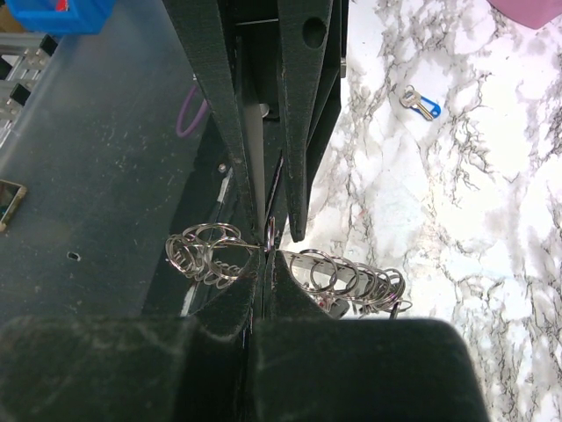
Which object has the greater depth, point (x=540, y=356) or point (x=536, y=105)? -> point (x=536, y=105)
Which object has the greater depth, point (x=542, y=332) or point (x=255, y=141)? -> point (x=542, y=332)
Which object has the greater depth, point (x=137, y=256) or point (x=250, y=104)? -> point (x=137, y=256)
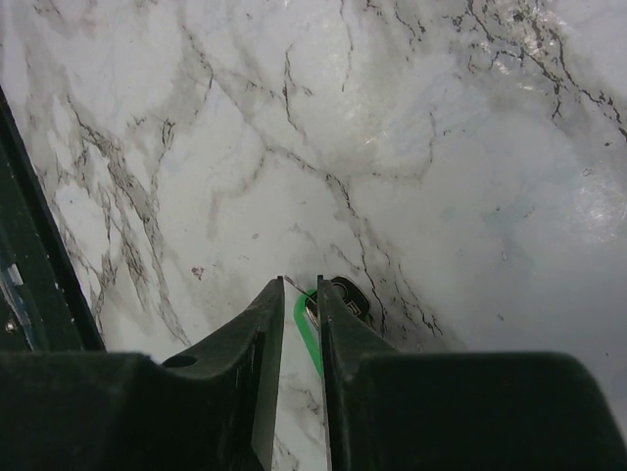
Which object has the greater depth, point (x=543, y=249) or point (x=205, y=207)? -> point (x=205, y=207)
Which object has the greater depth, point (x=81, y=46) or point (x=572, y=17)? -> point (x=81, y=46)
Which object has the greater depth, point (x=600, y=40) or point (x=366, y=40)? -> point (x=366, y=40)
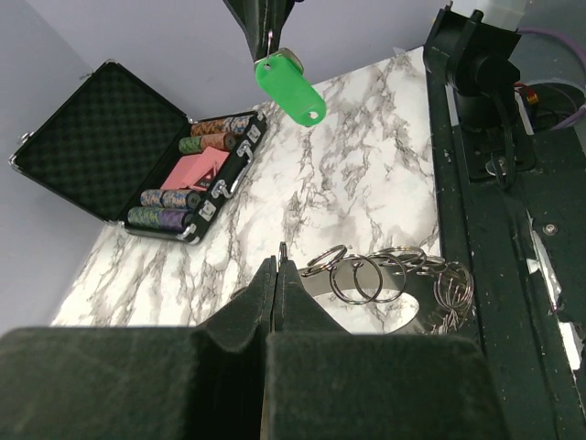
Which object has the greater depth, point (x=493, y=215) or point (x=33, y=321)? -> point (x=33, y=321)
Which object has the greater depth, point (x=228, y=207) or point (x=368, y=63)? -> point (x=368, y=63)
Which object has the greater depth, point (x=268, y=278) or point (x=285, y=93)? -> point (x=285, y=93)
